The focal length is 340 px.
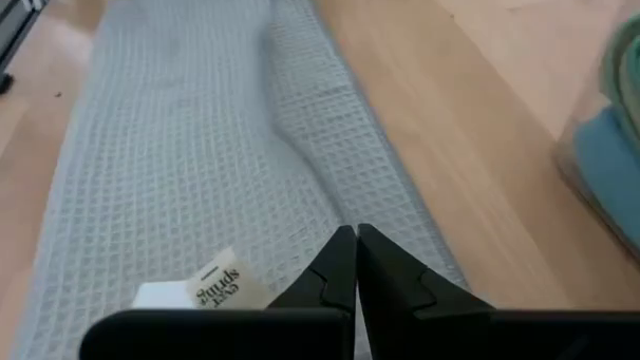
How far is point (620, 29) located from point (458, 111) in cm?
9.4

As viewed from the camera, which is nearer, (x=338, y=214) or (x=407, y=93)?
(x=338, y=214)

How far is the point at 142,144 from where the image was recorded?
0.244 meters

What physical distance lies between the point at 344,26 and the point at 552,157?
19.8 cm

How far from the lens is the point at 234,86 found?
271mm

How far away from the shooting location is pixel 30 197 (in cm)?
22.5

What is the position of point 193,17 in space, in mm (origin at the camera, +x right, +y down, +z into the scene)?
(-129, -166, 346)

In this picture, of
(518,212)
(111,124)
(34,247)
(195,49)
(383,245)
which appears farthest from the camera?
(195,49)

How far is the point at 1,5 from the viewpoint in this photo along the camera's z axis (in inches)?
16.18

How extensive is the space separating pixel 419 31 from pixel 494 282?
0.706 ft

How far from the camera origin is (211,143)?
236 mm

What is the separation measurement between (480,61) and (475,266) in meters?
0.165

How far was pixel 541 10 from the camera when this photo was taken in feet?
0.934

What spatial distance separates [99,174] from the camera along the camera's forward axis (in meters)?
0.231

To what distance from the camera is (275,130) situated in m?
0.236

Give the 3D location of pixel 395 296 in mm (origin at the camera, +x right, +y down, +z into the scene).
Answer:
(15, 22, 66)

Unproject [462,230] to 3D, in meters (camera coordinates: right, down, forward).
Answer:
(0.074, 0.026, 0.177)

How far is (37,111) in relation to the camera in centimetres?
28.1

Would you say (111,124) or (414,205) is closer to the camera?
(414,205)

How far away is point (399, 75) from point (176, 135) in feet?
0.555

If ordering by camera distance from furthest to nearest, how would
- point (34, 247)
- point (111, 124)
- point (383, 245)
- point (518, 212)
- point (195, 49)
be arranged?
1. point (195, 49)
2. point (111, 124)
3. point (34, 247)
4. point (518, 212)
5. point (383, 245)

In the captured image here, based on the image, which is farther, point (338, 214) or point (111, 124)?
point (111, 124)

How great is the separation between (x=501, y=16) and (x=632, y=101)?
187 millimetres
